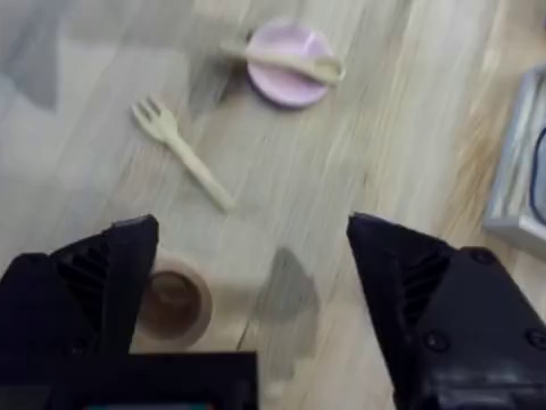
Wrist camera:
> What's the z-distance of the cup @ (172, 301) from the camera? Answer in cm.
28.4 centimeters
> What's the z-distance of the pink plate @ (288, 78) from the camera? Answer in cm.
35.5 centimeters
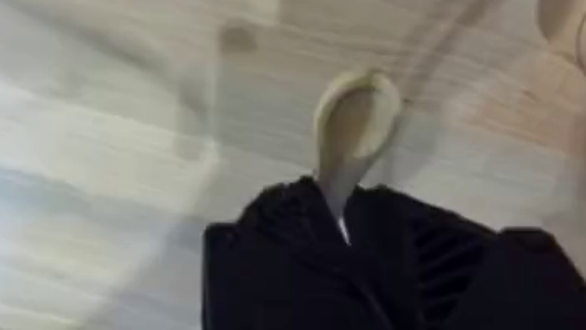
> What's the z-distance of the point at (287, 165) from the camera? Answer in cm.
31.8 centimeters
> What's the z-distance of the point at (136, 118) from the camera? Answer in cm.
29.4 centimeters
